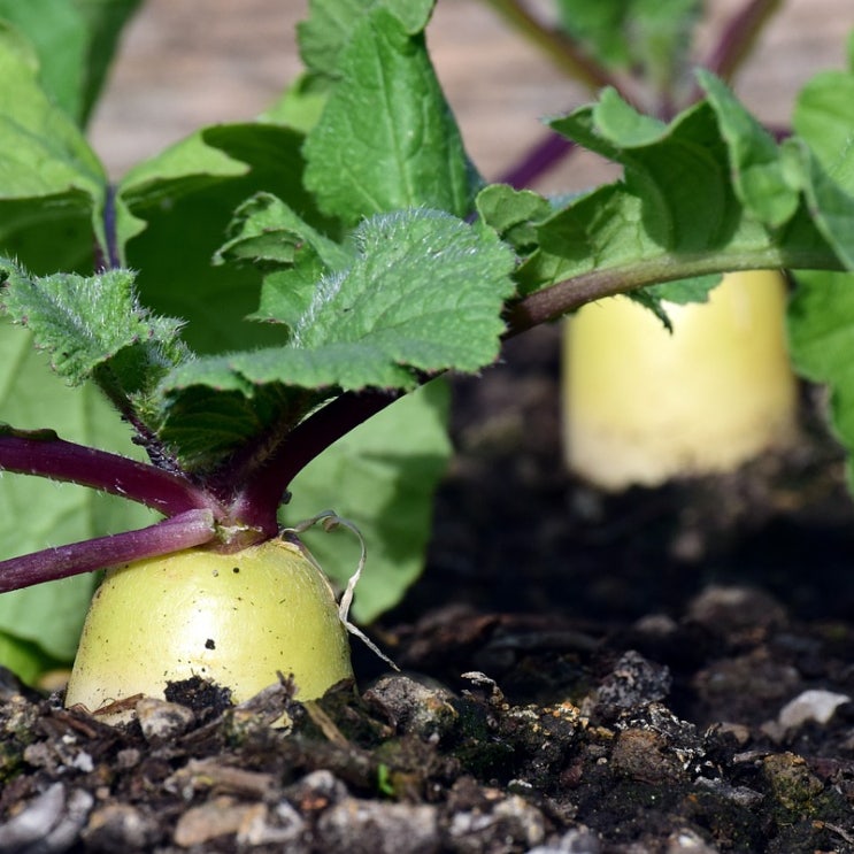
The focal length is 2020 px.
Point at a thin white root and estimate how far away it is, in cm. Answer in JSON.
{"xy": [351, 586], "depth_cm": 40.5}
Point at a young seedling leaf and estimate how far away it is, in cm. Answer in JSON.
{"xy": [348, 335], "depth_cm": 38.3}
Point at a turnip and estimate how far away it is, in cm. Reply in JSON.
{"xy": [210, 625], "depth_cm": 39.5}
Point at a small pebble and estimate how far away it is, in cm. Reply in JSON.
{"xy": [163, 718], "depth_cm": 38.1}
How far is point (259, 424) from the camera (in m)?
0.397
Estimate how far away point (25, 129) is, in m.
0.488
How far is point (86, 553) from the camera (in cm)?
39.3
